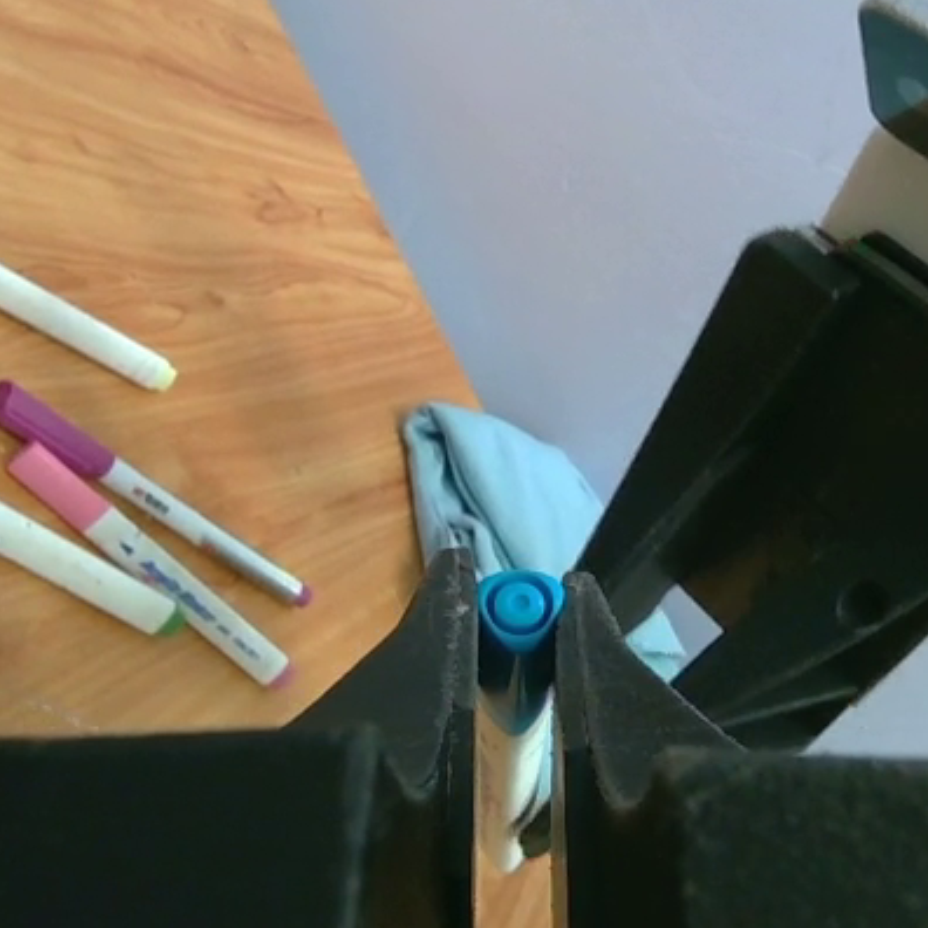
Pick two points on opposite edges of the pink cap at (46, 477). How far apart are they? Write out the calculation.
Real size ~ 3.1 cm
Opposite edges: (19, 453), (97, 521)
Size in pixels = sqrt((97 - 19)**2 + (521 - 453)**2) = 103 px
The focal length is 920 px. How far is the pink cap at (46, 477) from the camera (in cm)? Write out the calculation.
Distance = focal length * real size / size in pixels = 920 * 3.1 / 103 = 27.7 cm
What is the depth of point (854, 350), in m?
0.174
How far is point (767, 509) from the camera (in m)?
0.200
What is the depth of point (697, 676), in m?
0.176
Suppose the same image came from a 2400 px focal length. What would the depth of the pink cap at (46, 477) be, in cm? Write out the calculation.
Distance = focal length * real size / size in pixels = 2400 * 3.1 / 103 = 72.2 cm
